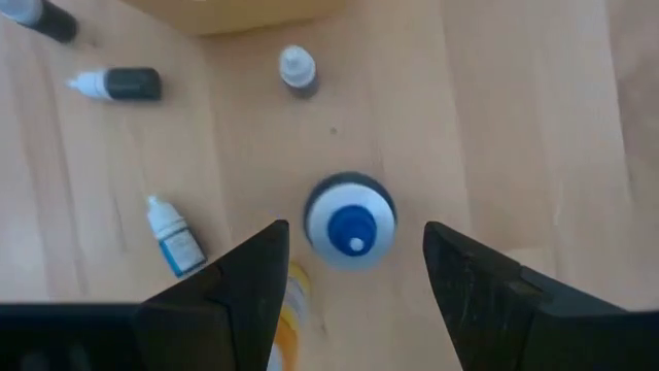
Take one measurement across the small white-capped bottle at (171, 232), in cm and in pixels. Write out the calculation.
Real size ≈ 1.7 cm
Opposite edges: (158, 240), (186, 224)
Size in the image = √((186 - 158)² + (240 - 224)²) = 32 px
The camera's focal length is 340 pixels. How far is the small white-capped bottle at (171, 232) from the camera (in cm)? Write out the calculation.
Distance from the camera = focal length × real size / size in the image = 340 × 1.7 / 32 = 18.1 cm
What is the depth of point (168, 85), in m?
0.199
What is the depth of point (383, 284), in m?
0.198
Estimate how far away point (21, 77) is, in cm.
20.2
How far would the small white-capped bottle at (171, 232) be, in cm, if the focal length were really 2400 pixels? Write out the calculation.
Distance from the camera = focal length × real size / size in the image = 2400 × 1.7 / 32 = 127.5 cm
